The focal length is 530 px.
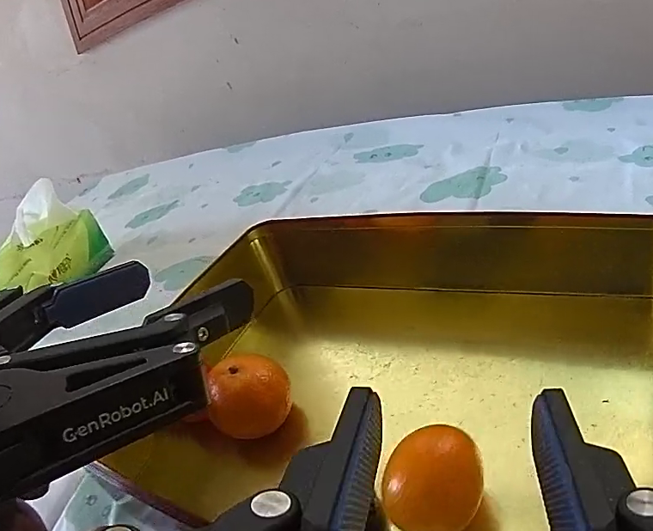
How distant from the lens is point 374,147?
515mm

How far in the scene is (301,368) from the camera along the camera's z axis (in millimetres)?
276

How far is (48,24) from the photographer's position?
891 millimetres

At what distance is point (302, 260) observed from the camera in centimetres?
32.3

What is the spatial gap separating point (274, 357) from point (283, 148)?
357mm

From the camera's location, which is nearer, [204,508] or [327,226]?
[204,508]

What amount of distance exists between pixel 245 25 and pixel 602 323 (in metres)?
0.673

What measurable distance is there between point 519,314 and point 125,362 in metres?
0.187

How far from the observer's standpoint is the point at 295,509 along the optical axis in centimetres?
8.0

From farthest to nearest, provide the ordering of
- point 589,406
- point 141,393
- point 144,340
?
point 589,406 > point 144,340 > point 141,393

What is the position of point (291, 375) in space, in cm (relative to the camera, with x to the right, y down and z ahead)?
(-1.9, 5.7, 27.4)

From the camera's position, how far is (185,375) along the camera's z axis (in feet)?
0.483

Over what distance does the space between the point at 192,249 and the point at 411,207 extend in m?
0.196

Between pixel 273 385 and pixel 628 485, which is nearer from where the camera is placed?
pixel 628 485

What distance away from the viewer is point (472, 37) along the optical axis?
58.6 cm

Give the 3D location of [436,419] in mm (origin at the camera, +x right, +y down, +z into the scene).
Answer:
(45, 66, 217)

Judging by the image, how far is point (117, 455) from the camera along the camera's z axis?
240 mm

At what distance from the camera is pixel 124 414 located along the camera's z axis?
0.441 feet

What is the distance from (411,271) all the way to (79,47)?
2.935 feet

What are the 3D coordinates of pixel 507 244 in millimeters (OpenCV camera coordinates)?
(87, -10, 246)

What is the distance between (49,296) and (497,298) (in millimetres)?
221

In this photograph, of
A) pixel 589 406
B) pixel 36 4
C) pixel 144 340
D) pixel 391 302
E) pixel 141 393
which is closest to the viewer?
pixel 141 393

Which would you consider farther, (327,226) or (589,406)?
(327,226)
